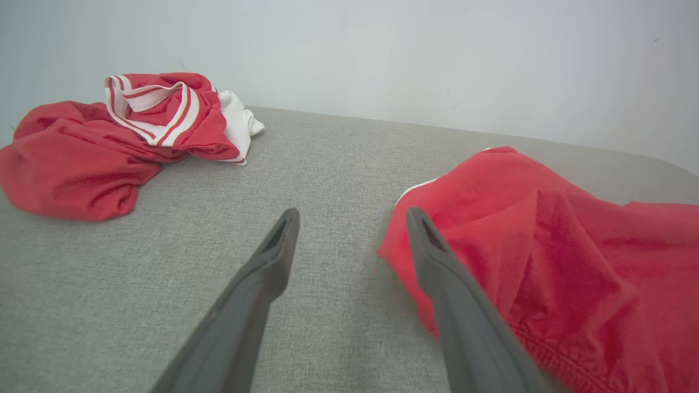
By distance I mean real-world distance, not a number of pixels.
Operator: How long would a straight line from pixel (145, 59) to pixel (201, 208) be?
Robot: around 53.4 centimeters
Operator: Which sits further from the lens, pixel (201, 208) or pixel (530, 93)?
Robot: pixel (530, 93)
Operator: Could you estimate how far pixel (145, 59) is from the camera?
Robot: around 54.9 centimeters
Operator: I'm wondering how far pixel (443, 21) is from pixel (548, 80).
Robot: around 27.3 centimeters
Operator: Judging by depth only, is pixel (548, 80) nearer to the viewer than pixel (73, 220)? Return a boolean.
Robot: false
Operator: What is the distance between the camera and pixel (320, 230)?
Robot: around 21.3 centimeters
